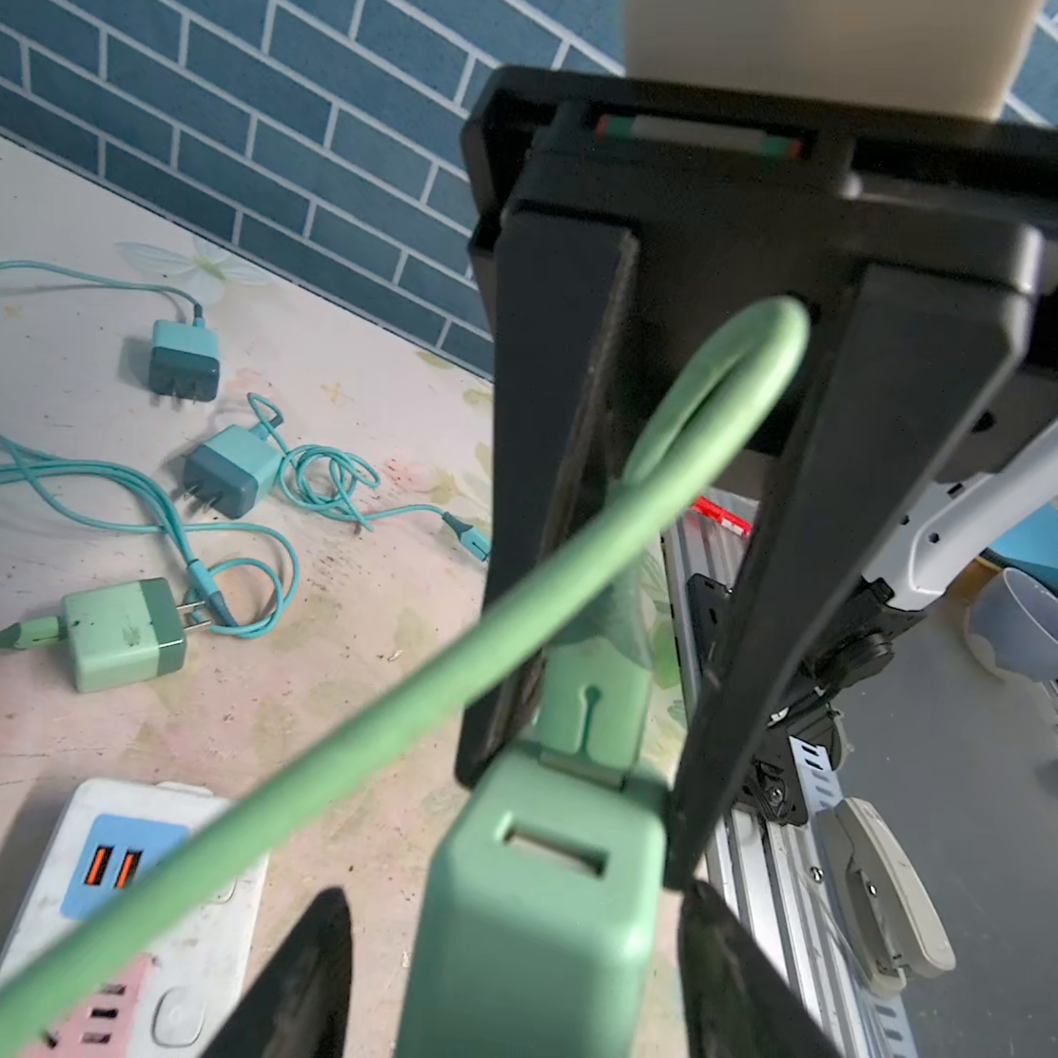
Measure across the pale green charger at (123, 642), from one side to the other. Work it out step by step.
True size ≈ 4.5 cm
Opposite edges: (111, 585), (132, 683)
Apparent size = sqrt((132 - 111)^2 + (683 - 585)^2) = 100 px
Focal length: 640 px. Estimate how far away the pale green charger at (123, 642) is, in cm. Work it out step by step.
Distance from the camera = focal length * true size / apparent size = 640 * 4.5 / 100 = 28.8 cm
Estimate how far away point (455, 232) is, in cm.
60.5
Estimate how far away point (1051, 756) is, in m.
0.676
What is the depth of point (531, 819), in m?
0.079
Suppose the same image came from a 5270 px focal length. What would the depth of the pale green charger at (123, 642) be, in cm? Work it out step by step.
Distance from the camera = focal length * true size / apparent size = 5270 * 4.5 / 100 = 237.2 cm
